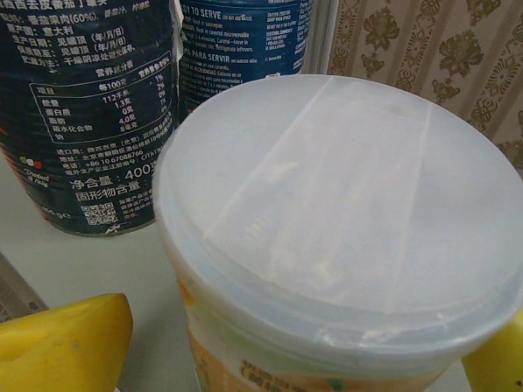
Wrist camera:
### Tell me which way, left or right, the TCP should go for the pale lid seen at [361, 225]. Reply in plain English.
The lateral correction needed for the pale lid seen at [361, 225] is to the right.

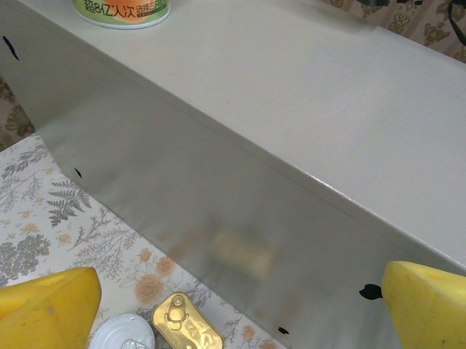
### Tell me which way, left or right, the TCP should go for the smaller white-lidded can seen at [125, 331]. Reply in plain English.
The lateral correction needed for the smaller white-lidded can seen at [125, 331] is to the left.

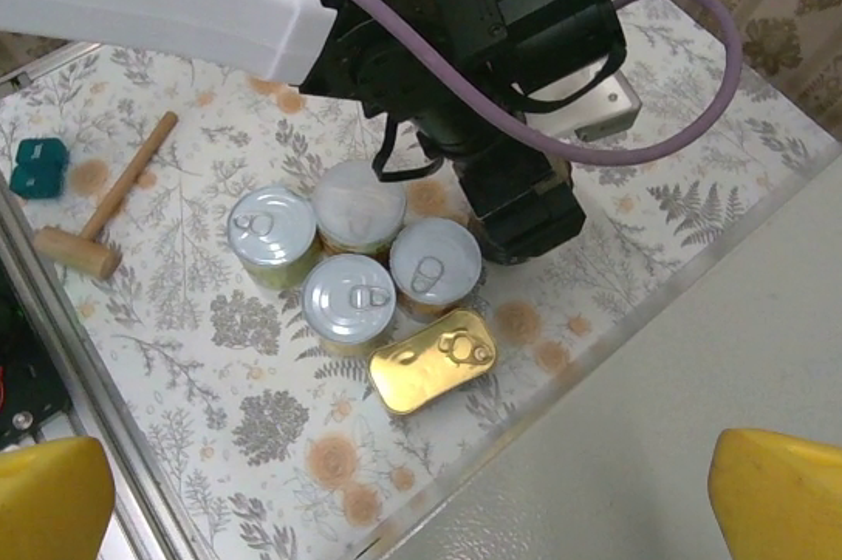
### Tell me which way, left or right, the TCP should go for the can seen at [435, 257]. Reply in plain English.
The lateral correction needed for the can seen at [435, 257] is to the right.

